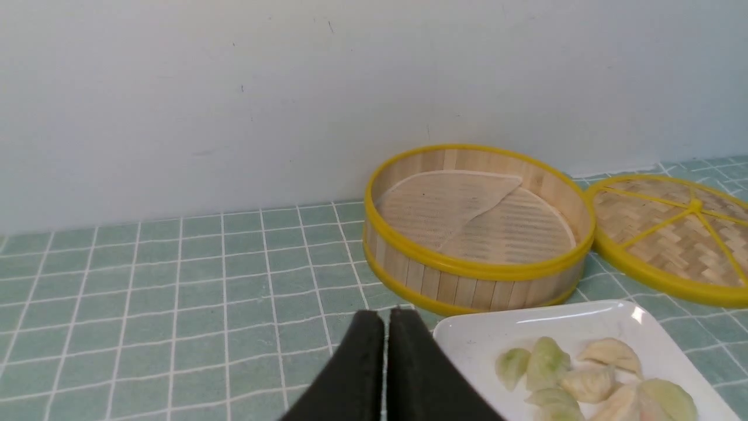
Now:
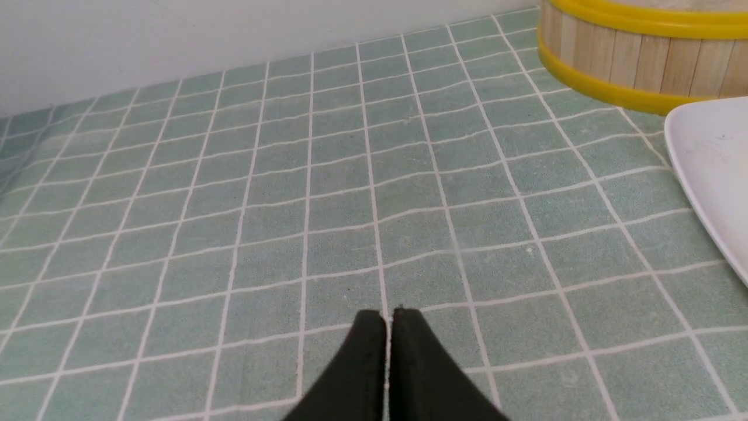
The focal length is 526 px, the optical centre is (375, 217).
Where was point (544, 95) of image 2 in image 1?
[363, 286]
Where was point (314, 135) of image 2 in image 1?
[179, 308]
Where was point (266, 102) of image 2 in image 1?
[136, 267]
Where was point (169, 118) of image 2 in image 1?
[40, 275]
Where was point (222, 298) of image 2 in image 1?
out of view
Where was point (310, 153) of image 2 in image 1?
[175, 326]
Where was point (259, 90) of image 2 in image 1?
[130, 253]
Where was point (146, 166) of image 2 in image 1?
[16, 329]
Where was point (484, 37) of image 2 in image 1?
[325, 224]
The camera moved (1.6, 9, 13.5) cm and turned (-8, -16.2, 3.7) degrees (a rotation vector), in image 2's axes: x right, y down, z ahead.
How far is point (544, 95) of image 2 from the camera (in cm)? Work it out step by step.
Match in image 1: (363, 286)
Lens distortion: small
With the camera's turn undone = (363, 286) rotated by (8, 16.2, -3.7) degrees = (517, 209)
Parallax in y = 209 - 95 = 114 px
Pixels from centre = 209 - 217 = -8 px
Depth = (focal length × move down - pixels from centre × move ahead) / parallax = (526 × 9 - (-8) × 13.5) / 114 = (4734 - (-108)) / 114 = 4842 / 114 = 42.5 cm
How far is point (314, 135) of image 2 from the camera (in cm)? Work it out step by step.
Match in image 1: (179, 308)
Lens distortion: small
With the camera's turn undone = (179, 308) rotated by (8, 16.2, -3.7) degrees = (341, 237)
Parallax in y = 237 - 135 = 102 px
Pixels from centre = 237 - 217 = 20 px
Depth = (focal length × move down - pixels from centre × move ahead) / parallax = (526 × 9 - 20 × 13.5) / 102 = (4734 - 270) / 102 = 4464 / 102 = 43.8 cm
